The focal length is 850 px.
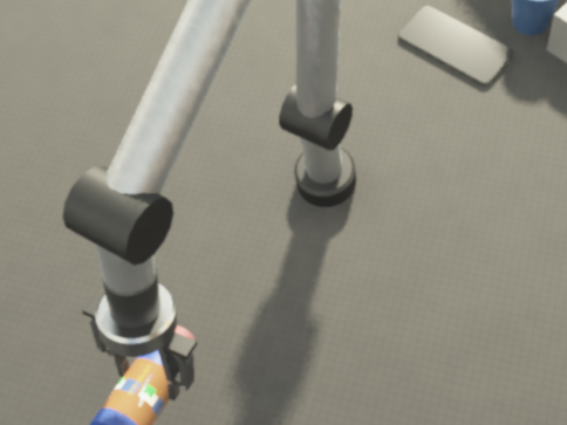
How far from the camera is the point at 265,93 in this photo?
1120mm

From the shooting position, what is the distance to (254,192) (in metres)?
1.049

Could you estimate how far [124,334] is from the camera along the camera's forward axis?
73.1cm

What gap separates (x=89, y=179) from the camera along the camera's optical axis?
0.644m

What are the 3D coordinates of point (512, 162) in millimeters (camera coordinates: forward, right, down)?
(1023, 279, -61)

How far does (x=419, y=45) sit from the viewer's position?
1.116 m

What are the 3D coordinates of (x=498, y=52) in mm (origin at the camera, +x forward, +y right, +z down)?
(1095, 282, -210)

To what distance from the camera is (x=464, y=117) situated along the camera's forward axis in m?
1.063

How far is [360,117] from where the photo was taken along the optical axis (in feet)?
3.551

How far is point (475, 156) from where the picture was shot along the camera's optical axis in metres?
1.034

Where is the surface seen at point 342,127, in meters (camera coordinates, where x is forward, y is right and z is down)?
(0.915, 0.064, -0.092)

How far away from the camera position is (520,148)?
3.384 feet

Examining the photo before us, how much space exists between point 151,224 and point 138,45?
0.602 m
